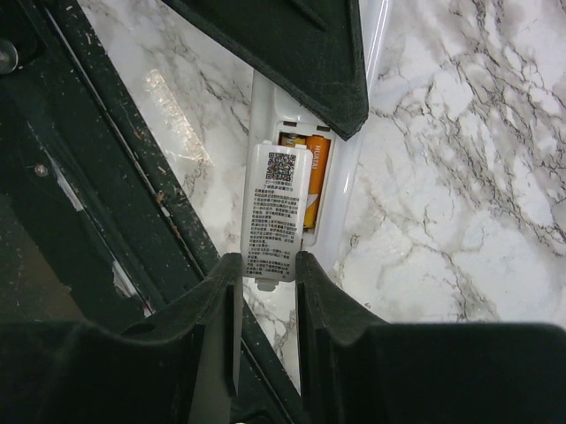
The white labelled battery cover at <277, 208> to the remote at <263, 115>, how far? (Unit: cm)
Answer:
Measured point to point, the white labelled battery cover at <277, 208> and the remote at <263, 115> are 3.8 centimetres apart.
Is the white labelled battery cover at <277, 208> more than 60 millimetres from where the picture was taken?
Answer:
Yes.
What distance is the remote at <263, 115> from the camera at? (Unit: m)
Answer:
From the lens, the remote at <263, 115> is about 0.139 metres away.
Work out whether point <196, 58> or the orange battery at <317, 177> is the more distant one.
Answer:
Of the pair point <196, 58> and the orange battery at <317, 177>, the one farther out is point <196, 58>.
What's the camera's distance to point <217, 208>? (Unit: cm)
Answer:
Point <217, 208> lies at roughly 32.9 centimetres from the camera.
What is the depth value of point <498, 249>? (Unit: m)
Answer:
In camera coordinates, point <498, 249> has a depth of 0.334 metres.
